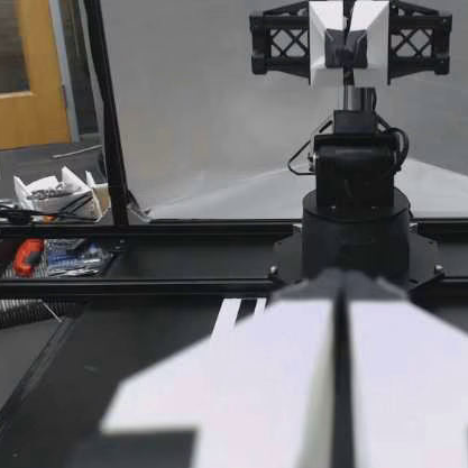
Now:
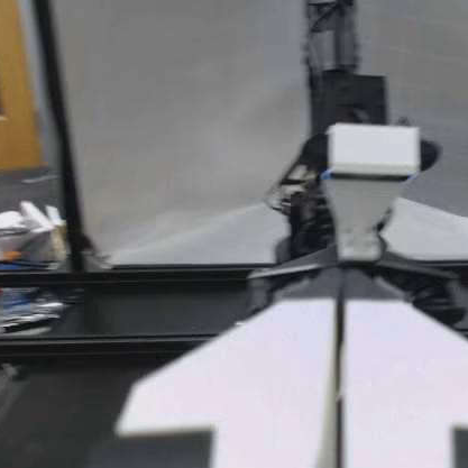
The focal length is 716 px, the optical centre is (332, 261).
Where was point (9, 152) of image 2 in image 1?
[38, 127]
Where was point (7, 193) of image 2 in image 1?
[36, 167]
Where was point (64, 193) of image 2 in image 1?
[108, 152]
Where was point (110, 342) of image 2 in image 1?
[154, 284]
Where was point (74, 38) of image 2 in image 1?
[118, 6]
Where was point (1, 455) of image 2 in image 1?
[63, 376]
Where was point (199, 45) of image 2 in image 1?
[232, 13]
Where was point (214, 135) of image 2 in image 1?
[246, 99]
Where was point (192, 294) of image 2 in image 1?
[226, 245]
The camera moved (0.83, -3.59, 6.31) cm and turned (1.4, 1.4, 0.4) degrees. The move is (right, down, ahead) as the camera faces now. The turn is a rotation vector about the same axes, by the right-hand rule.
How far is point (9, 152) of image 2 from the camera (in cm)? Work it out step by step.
Match in image 1: (38, 127)
Lens distortion: small
With the camera's turn undone = (38, 127) rotated by (-1.4, -1.4, -0.4) degrees = (18, 146)
Parallax in x = 18 − 9 = 9 px, too small to triangulate
Depth by eye ≈ 313.0 cm
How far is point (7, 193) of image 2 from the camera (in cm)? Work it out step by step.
Match in image 1: (36, 167)
Lens distortion: small
With the camera's turn undone = (36, 167) rotated by (-1.4, -1.4, -0.4) degrees = (16, 186)
Parallax in x = 16 − 7 = 9 px, too small to triangulate
Depth by eye ≈ 265.8 cm
